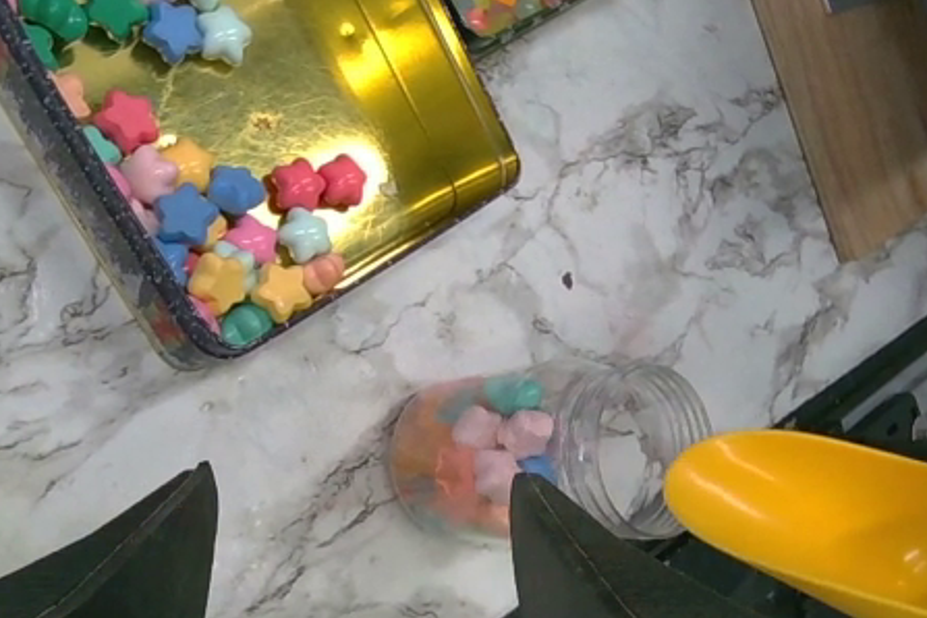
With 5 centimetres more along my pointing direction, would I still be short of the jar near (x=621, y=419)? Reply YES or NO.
YES

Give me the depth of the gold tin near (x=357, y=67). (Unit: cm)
37.7

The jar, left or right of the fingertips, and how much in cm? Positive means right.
8.3

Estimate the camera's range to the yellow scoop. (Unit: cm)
26.6

